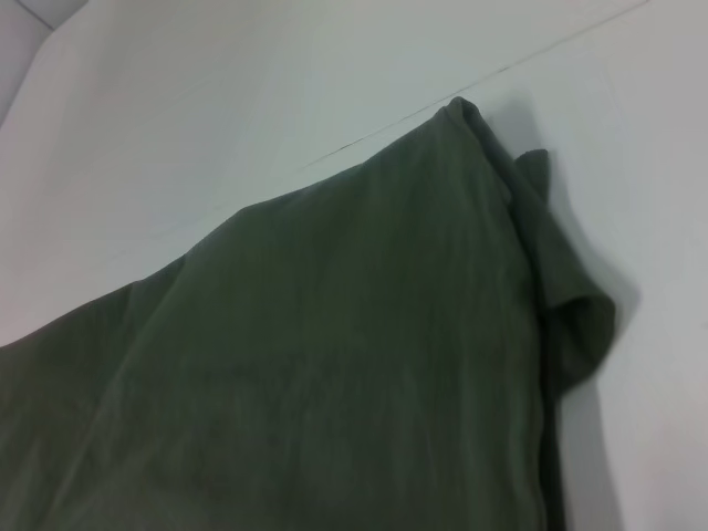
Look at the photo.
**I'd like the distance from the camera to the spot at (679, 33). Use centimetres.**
30.2 centimetres.

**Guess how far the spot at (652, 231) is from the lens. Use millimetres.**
262 millimetres.

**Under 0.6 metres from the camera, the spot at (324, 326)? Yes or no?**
Yes.

